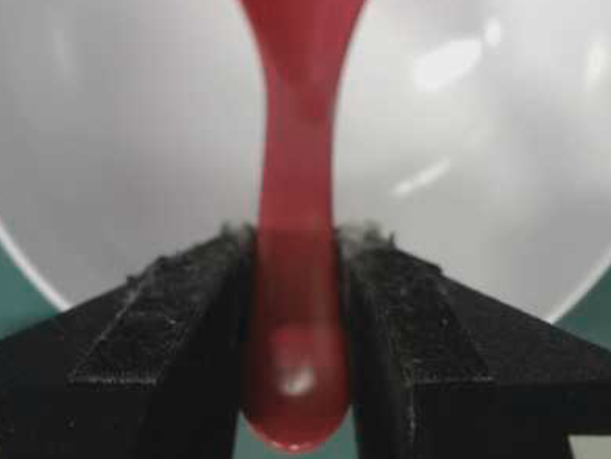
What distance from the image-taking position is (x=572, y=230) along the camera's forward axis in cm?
21.1

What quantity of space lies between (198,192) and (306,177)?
0.09 meters

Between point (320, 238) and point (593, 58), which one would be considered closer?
point (320, 238)

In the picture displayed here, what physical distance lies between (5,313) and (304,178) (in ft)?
0.56

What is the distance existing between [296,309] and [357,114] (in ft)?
0.38

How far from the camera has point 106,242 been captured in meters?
0.24

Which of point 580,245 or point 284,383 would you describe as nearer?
point 284,383

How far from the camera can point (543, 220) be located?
0.22 meters

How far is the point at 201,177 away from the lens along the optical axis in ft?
0.84

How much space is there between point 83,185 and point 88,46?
34 mm

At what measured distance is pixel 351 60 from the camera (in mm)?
262

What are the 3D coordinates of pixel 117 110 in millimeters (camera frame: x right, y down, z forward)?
(-46, -29, 248)

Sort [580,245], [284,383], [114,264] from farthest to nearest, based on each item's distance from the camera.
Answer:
1. [114,264]
2. [580,245]
3. [284,383]

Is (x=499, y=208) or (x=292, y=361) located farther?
(x=499, y=208)

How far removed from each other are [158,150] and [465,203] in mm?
77

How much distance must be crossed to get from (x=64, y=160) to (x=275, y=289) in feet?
0.32

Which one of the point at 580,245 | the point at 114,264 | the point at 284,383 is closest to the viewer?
the point at 284,383

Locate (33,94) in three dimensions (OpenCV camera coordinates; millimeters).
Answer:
(-63, -31, 233)

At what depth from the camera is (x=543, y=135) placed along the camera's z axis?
0.23 m

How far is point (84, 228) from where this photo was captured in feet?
0.77

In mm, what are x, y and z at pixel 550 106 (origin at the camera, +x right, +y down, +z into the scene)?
(55, -28, 227)

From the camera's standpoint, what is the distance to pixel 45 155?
23.3 cm

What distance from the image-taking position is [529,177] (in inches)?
8.99
